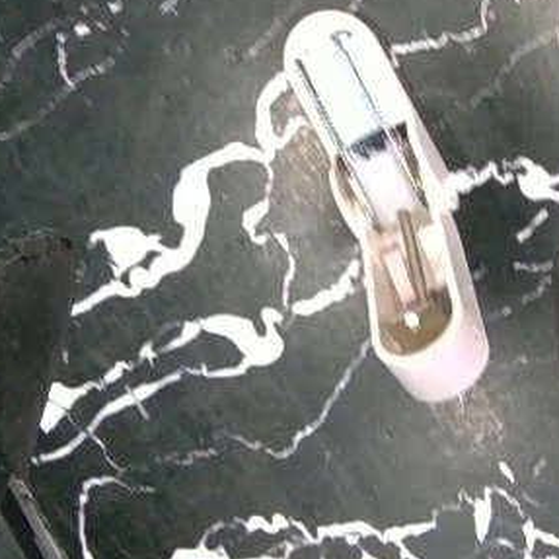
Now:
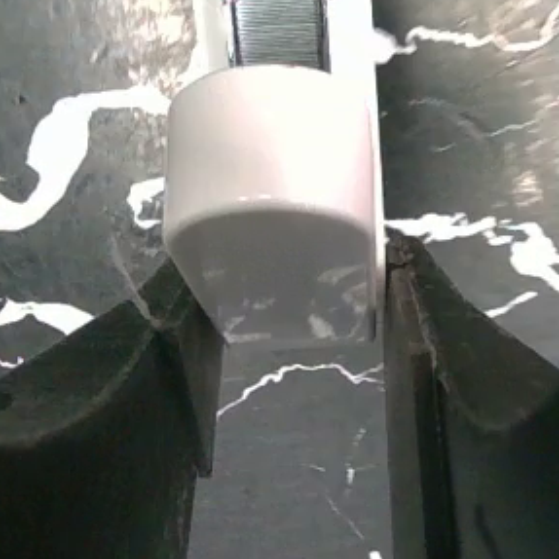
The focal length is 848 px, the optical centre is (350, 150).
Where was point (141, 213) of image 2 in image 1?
[254, 232]
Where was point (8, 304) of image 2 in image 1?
[186, 325]
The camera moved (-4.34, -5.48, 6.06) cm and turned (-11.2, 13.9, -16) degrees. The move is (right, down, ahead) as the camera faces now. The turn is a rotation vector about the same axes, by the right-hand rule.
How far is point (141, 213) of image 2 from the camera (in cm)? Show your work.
In image 1: (254, 232)
Lens distortion: small
Without the rotation = (254, 232) rotated by (11.2, -13.9, 16) degrees = (40, 5)
Shift in y = 5 − 213 = -208 px
Pixels from centre = 5 − 150 = -145 px
Depth = (focal length × move down − pixels from centre × move ahead) ÷ shift = (848 × (-5.48) − (-145) × 6.06) ÷ (-208) = (-4647.04 − (-878.7)) ÷ (-208) = -3768.34 ÷ (-208) = 18.1 cm
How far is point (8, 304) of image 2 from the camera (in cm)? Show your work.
In image 1: (186, 325)
Lens distortion: small
Without the rotation = (186, 325) rotated by (11.2, -13.9, 16) degrees = (-59, 80)
Shift in y = 80 − 304 = -224 px
Pixels from centre = 80 − 150 = -70 px
Depth = (focal length × move down − pixels from centre × move ahead) ÷ shift = (848 × (-5.48) − (-70) × 6.06) ÷ (-224) = (-4647.04 − (-424.2)) ÷ (-224) = -4222.84 ÷ (-224) = 18.9 cm
